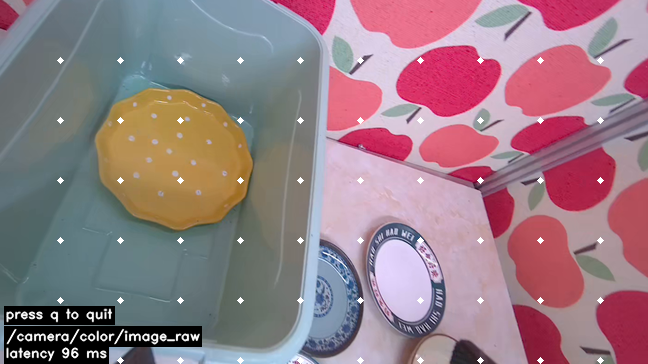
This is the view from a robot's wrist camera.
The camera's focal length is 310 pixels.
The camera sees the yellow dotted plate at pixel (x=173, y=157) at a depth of 42 cm.
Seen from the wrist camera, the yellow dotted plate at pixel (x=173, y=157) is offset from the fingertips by 17 cm to the left.
